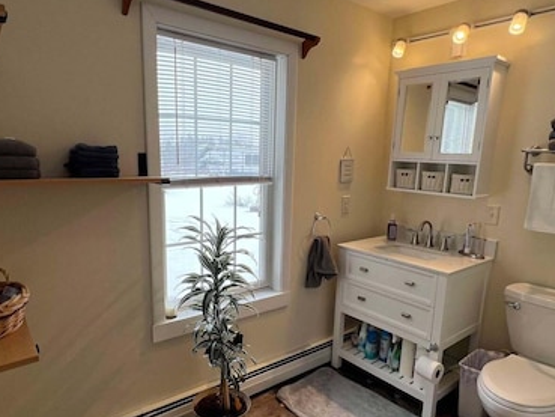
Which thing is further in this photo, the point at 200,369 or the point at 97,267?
the point at 200,369

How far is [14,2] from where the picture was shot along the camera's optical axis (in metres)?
1.40

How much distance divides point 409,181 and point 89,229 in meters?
1.97

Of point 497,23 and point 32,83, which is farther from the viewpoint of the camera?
point 497,23

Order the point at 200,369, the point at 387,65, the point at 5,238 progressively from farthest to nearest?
the point at 387,65 → the point at 200,369 → the point at 5,238

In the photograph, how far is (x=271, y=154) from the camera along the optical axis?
2.28m

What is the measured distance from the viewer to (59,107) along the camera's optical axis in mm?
1510

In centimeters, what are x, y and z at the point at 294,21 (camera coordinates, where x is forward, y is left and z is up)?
(220, -9, 103)

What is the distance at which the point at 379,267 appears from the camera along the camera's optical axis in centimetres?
233

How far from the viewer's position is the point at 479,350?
7.31ft

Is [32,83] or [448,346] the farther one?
[448,346]

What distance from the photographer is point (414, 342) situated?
2.20 metres

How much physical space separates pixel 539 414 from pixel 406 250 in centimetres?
114

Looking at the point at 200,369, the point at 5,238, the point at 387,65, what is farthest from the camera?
the point at 387,65

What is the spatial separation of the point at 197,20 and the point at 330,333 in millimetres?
2125

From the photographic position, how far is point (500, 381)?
178 centimetres

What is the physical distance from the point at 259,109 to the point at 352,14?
915 mm

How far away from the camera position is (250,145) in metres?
2.19

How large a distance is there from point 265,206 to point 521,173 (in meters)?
1.47

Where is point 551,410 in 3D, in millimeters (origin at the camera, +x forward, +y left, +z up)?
(1654, -1192, -884)

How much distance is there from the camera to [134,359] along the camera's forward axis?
5.95 ft

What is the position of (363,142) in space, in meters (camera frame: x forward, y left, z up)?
(2.70, -0.59, 0.45)

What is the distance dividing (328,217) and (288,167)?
19.9 inches
